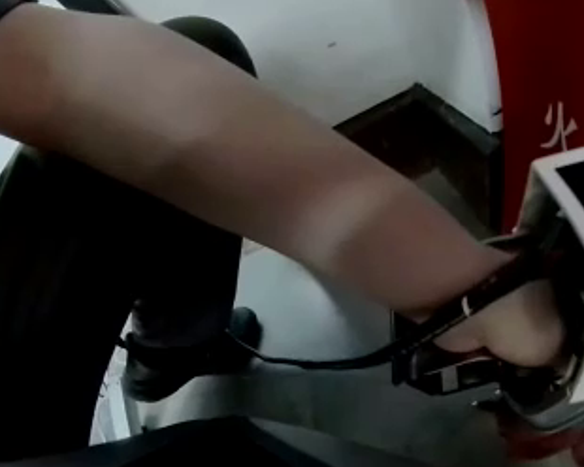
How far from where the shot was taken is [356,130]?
477 millimetres

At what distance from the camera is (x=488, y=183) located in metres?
0.348

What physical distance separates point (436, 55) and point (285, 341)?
522mm

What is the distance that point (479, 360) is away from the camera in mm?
132

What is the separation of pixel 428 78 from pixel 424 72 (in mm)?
11

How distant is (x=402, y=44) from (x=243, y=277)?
0.511 m

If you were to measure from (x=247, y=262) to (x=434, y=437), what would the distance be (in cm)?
46.9

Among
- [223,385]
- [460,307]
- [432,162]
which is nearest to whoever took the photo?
[460,307]

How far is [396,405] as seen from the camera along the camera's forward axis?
1.007 ft

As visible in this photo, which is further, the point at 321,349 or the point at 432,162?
the point at 432,162

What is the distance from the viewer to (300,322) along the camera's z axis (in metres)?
0.451

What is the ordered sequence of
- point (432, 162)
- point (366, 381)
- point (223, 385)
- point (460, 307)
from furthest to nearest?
point (432, 162)
point (223, 385)
point (366, 381)
point (460, 307)

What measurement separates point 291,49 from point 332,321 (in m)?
0.417

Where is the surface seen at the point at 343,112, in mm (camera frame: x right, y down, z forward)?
(91, -205, 481)

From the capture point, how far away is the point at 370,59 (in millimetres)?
430

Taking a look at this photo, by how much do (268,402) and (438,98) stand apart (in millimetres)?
518

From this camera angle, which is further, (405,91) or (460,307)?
(405,91)

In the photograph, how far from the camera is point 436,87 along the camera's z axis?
0.456 metres

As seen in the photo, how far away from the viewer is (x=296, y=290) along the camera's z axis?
0.500 m

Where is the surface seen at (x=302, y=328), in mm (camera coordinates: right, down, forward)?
(20, 151, 442)

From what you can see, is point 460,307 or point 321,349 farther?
point 321,349

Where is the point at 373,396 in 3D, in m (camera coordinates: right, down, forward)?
(0.112, 0.201, 0.326)

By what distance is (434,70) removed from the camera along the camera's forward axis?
43.9 cm
